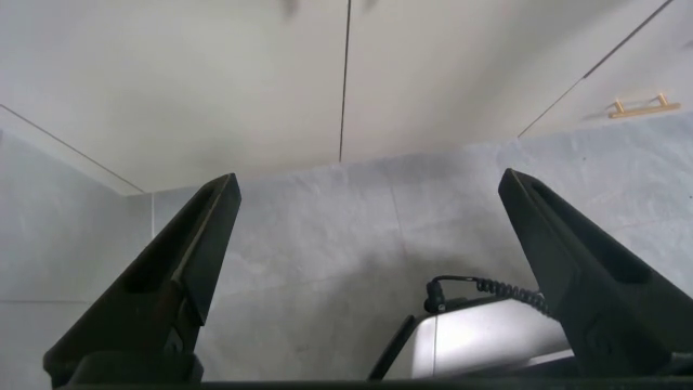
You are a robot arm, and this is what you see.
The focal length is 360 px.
Question: Pick the nearer of the spot at (x=345, y=90) and the grey floor at pixel (x=325, y=248).
Answer: The nearer to the camera, of the spot at (x=345, y=90) and the grey floor at pixel (x=325, y=248), is the spot at (x=345, y=90).

Question: Pick the nearer of the spot at (x=300, y=296) and the spot at (x=49, y=315).
Answer: The nearer to the camera, of the spot at (x=300, y=296) and the spot at (x=49, y=315), is the spot at (x=49, y=315).

Question: Pick the nearer of the spot at (x=218, y=63) and the spot at (x=297, y=206).
Answer: The nearer to the camera, of the spot at (x=218, y=63) and the spot at (x=297, y=206), is the spot at (x=218, y=63).

Question: Pick the nearer of the spot at (x=561, y=159) and the spot at (x=445, y=315).
Answer: The nearer to the camera, of the spot at (x=561, y=159) and the spot at (x=445, y=315), is the spot at (x=445, y=315).

